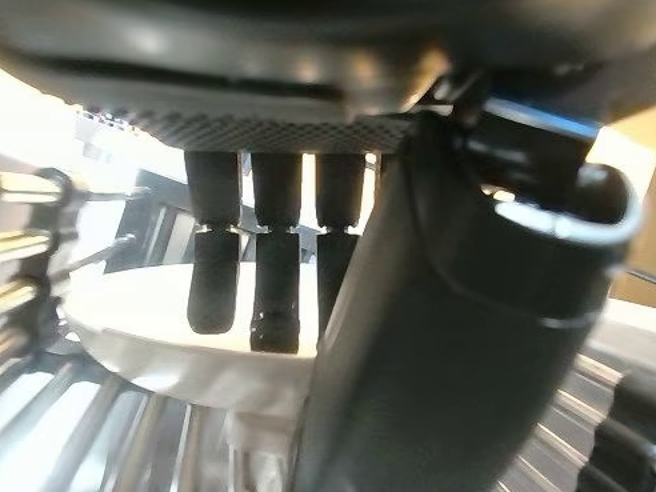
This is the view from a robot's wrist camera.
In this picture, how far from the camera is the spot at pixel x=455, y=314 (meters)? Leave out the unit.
0.058
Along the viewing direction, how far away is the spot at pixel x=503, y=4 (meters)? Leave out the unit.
0.048
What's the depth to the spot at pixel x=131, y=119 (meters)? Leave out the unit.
0.074
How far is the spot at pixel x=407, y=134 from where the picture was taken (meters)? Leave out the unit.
0.064
